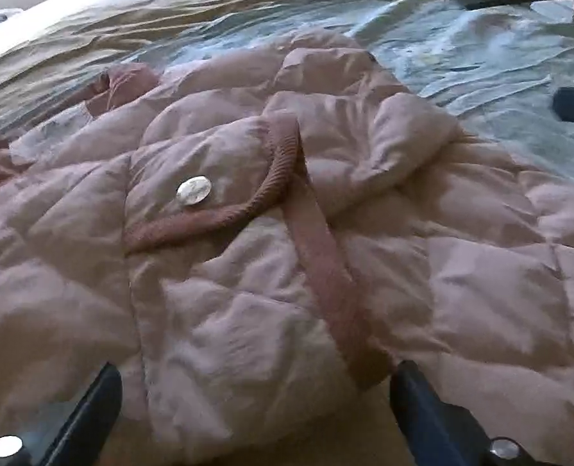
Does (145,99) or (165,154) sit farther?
(145,99)

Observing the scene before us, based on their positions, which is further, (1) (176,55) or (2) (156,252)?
(1) (176,55)

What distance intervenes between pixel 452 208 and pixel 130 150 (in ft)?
0.633

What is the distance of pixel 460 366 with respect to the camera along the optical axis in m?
0.141

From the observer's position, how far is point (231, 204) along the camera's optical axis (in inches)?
6.81

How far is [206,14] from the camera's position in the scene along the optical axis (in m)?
0.536

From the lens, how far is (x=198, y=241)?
16.4 cm

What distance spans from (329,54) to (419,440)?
28.0 centimetres

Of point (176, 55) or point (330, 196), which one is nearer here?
point (330, 196)

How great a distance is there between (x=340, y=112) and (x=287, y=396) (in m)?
0.188

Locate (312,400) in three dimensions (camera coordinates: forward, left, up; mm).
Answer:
(120, -9, -54)

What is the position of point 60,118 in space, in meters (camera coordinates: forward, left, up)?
(0.337, 0.222, 0.119)

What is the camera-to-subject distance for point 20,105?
1.449 feet

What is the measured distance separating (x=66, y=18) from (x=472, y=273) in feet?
3.297

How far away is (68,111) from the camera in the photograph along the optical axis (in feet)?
1.128

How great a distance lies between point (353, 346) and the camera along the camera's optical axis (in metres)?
0.124

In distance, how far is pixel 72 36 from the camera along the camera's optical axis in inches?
23.69
